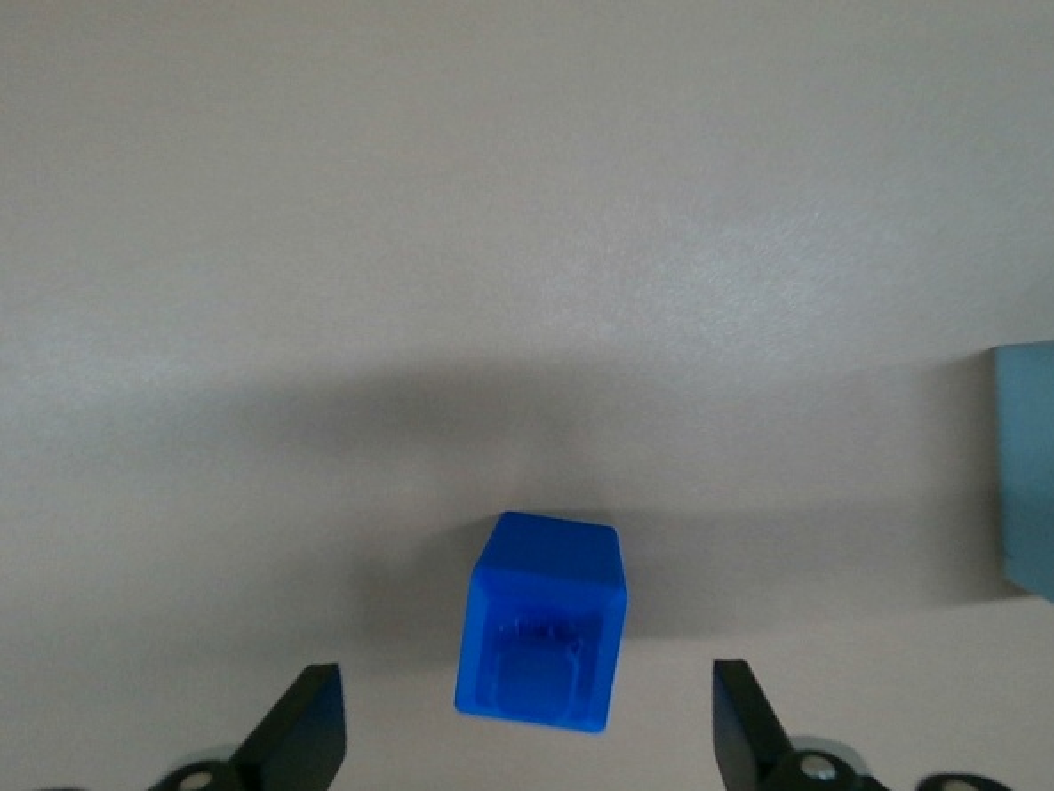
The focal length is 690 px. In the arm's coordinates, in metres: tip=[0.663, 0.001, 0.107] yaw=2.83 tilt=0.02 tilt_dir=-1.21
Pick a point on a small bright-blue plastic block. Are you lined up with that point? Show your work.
Small bright-blue plastic block: pixel (546, 605)
Going straight down, the gripper lands at: (546, 594)
Error right in the image ≈ 0.000 m
Error up in the image ≈ -0.003 m
Image right, in the arm's axes = (cos(yaw), sin(yaw)) = (cos(2.83), sin(2.83)) = (-0.952, 0.307)
Image up, in the arm's axes = (-sin(yaw), cos(yaw)) = (-0.307, -0.952)
Move = error right · image right + error up · image up = 0.000 · (-0.952, 0.307) + (-0.003) · (-0.307, -0.952) = (0.001, 0.003) m
Goal = tip + move = (0.663, 0.001) + (0.001, 0.003) = (0.664, 0.004) m
Distance to move = √(0.001² + 0.003²) = 0.003 m
Lined up (within 0.02 m)? 0.003 < 0.02, so yes
